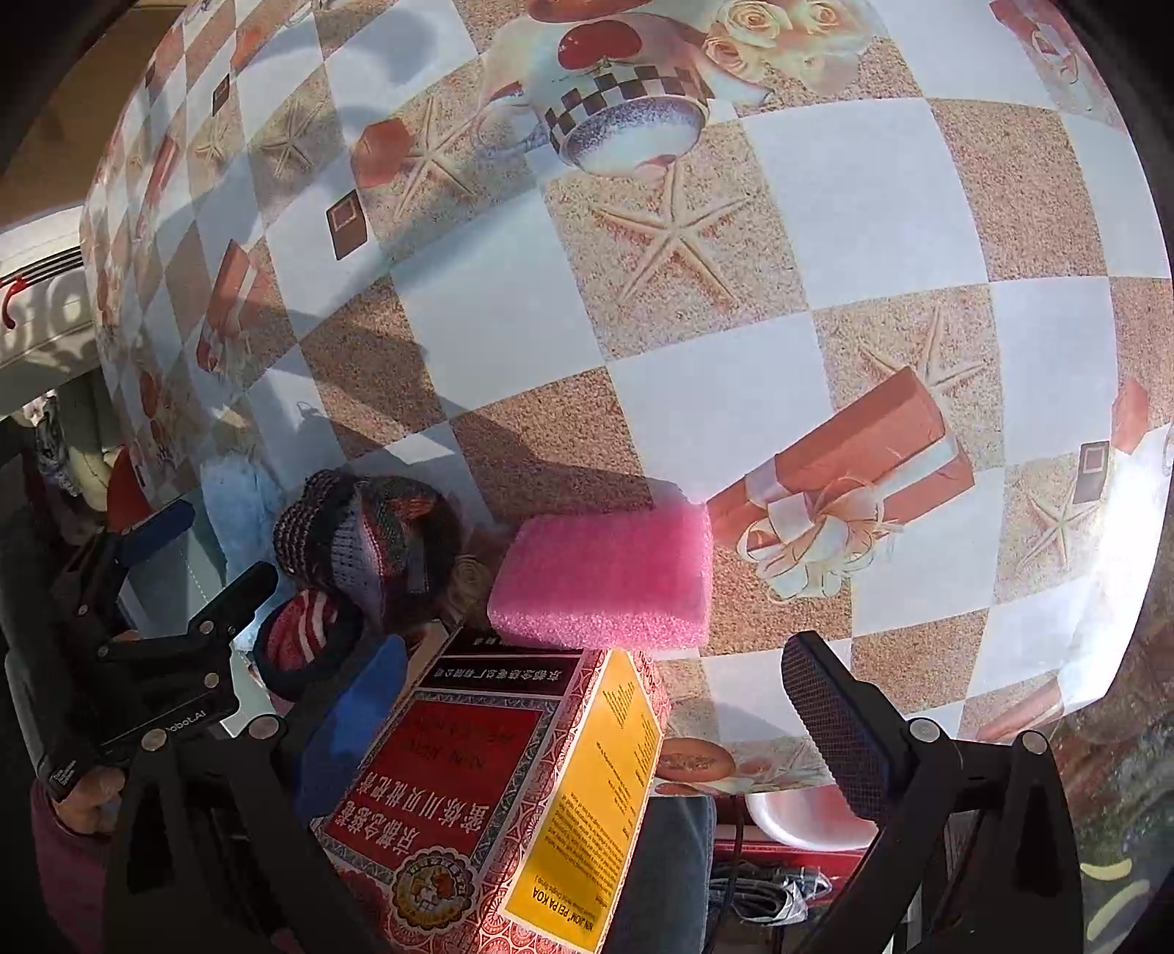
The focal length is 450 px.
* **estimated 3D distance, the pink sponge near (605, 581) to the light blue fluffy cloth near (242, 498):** 198 mm
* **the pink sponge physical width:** 46 mm
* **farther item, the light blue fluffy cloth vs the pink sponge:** the light blue fluffy cloth
